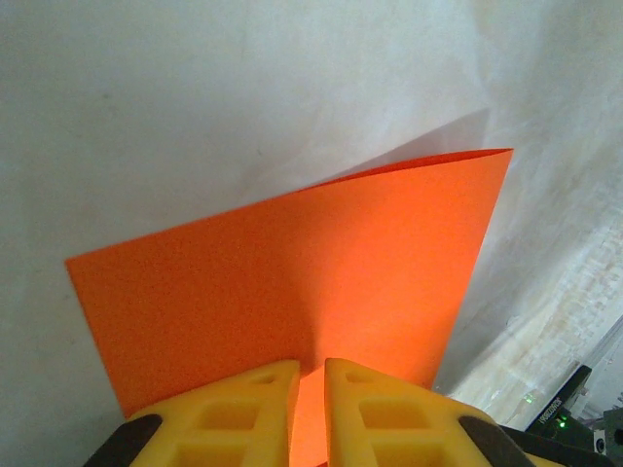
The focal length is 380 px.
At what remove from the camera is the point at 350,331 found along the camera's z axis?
98 millimetres

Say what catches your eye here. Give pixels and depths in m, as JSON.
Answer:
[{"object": "flat paper", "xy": [293, 282], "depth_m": 0.078}]

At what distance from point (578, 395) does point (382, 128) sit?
52.7 centimetres

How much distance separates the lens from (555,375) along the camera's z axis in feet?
1.149

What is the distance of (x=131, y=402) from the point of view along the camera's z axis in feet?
0.217

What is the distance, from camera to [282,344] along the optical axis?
0.084m

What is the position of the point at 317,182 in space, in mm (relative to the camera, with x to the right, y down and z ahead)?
(2, -10, 73)

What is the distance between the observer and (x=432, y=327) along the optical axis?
0.128 meters

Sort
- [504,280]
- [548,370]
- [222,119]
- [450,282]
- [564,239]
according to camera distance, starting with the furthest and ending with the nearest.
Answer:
1. [548,370]
2. [564,239]
3. [504,280]
4. [450,282]
5. [222,119]

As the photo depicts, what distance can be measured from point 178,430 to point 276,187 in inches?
1.68

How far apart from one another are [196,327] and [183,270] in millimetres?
12

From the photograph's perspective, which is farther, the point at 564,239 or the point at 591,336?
the point at 591,336

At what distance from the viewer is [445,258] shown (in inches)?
4.39

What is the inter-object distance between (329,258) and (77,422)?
2.10 inches

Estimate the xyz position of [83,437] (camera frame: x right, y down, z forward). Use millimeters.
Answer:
(-37, 34, 64)

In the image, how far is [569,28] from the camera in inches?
4.25

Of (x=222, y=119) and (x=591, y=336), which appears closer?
(x=222, y=119)

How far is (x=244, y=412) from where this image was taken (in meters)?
0.070
